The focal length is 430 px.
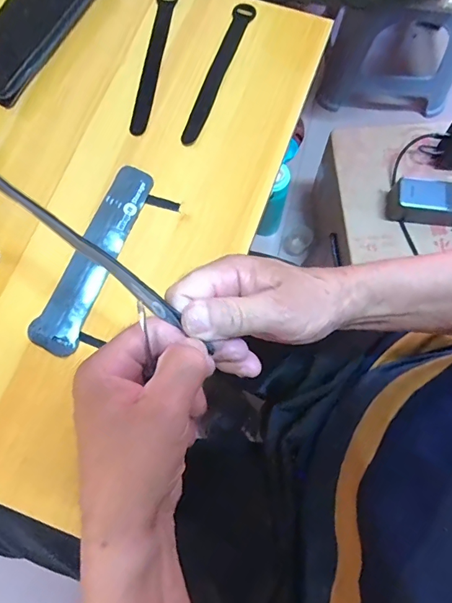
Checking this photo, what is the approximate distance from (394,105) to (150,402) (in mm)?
1072

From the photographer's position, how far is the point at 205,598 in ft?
1.23

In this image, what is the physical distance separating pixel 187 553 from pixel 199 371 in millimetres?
251

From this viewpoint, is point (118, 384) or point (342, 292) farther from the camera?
point (342, 292)

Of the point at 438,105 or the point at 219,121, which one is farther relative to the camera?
the point at 438,105

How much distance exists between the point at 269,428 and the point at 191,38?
1.471 ft

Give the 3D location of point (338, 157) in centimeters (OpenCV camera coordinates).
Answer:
(20.1, -25.7, 75.9)

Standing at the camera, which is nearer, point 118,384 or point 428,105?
point 118,384

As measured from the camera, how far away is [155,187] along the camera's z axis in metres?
0.45

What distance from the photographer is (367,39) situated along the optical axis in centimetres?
95.5

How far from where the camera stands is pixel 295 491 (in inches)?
16.58

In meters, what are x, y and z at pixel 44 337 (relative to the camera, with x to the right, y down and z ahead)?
(-0.170, 0.033, 0.403)

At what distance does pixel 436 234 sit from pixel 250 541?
56.6 cm

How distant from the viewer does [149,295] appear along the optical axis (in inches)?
10.44

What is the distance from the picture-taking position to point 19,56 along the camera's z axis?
0.49 meters

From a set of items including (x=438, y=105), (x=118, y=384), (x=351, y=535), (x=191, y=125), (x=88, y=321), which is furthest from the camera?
(x=438, y=105)

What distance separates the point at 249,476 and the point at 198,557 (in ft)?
0.28

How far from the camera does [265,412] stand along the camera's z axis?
1.466 ft

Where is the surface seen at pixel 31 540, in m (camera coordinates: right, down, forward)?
(-0.173, 0.211, 0.381)

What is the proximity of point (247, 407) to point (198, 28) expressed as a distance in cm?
43.7

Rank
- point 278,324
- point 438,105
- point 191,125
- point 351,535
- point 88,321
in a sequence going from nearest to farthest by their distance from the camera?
1. point 278,324
2. point 351,535
3. point 88,321
4. point 191,125
5. point 438,105

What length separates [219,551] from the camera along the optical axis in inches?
15.48

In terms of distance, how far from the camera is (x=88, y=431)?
0.22 m
